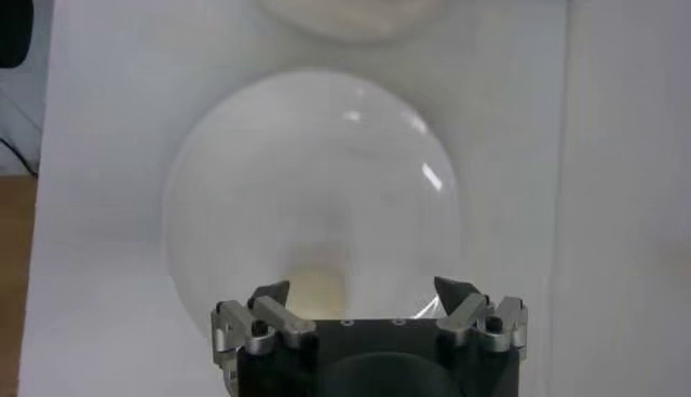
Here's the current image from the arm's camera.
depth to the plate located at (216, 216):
34.4 centimetres.
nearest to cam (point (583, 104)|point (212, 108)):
Point (212, 108).
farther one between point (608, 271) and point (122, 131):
Point (608, 271).
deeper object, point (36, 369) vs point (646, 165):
Point (646, 165).
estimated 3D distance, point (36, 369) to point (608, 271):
67.7 centimetres.
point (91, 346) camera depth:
31.8 centimetres.
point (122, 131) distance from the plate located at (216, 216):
11.5 centimetres.
